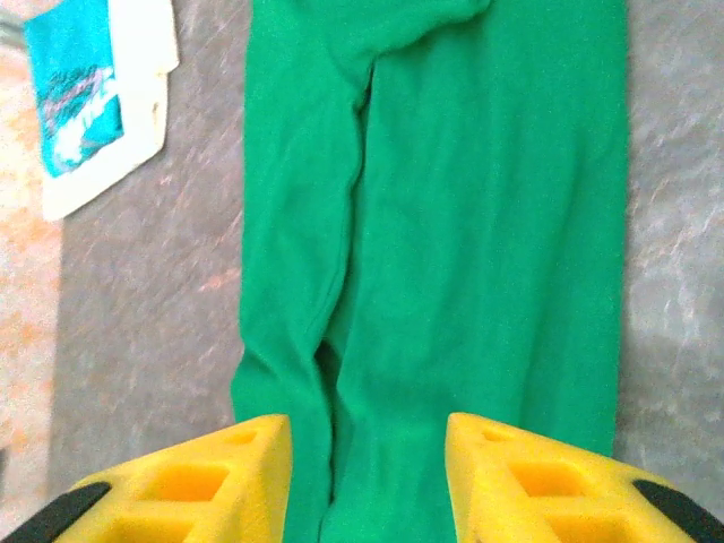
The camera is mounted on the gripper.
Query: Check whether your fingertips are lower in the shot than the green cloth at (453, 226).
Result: Yes.
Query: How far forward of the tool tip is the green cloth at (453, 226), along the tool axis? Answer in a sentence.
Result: The approach-axis offset between the TCP and the green cloth at (453, 226) is 11.9 centimetres.
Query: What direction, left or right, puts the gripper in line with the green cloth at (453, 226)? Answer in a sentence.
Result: In this image, the green cloth at (453, 226) sits on the gripper's right.
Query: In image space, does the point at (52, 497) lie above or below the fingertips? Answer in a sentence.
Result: The point at (52, 497) appears below the fingertips in the picture.
